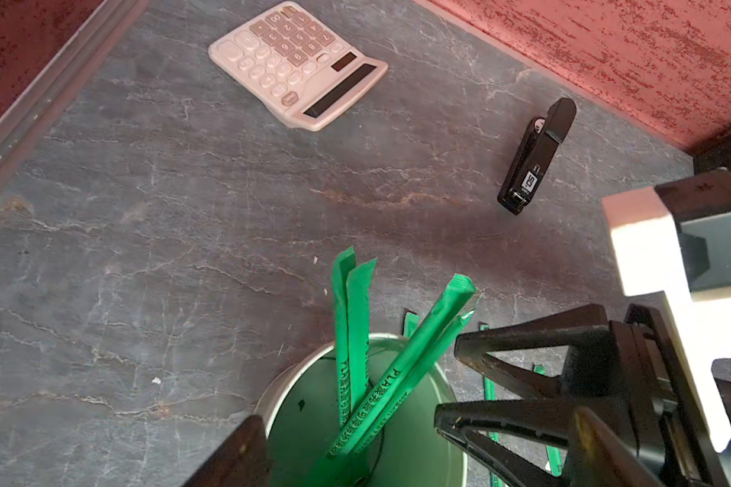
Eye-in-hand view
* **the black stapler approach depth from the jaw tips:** 401 mm.
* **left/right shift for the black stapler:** 154 mm to the right.
